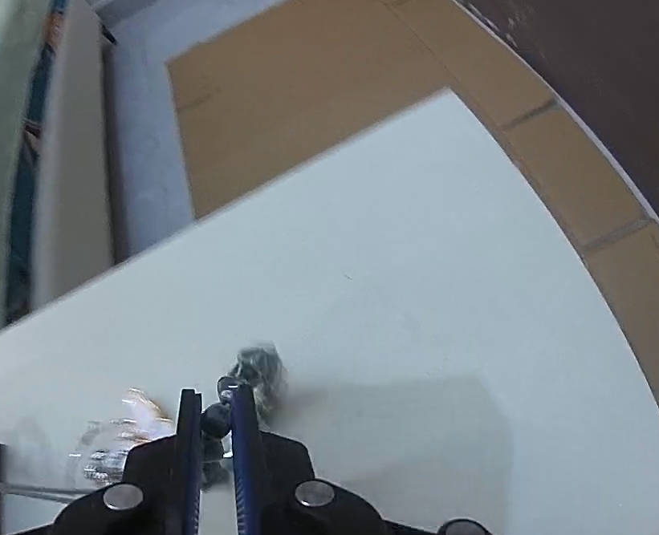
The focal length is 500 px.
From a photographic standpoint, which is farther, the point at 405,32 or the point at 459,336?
the point at 405,32

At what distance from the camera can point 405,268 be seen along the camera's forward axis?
0.208 meters

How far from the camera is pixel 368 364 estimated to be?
0.636 ft

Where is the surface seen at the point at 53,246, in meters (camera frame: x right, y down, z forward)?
(-0.376, -0.030, 0.603)

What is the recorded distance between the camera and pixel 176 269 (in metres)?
0.248

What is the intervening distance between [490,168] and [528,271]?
0.053 metres

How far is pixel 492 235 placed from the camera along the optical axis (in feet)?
0.656

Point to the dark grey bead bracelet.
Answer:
(257, 369)

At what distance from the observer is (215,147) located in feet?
3.188

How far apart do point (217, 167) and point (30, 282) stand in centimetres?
48.5

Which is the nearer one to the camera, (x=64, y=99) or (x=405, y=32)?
(x=64, y=99)

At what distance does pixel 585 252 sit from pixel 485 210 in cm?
52.7

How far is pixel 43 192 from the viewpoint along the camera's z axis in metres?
0.649

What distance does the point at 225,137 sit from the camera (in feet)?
3.210

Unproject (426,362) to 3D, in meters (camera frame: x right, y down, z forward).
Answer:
(0.038, 0.036, 0.186)

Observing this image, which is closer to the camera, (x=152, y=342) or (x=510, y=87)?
(x=152, y=342)

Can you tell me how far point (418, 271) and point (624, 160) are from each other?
64.6cm

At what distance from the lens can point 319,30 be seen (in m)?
1.052
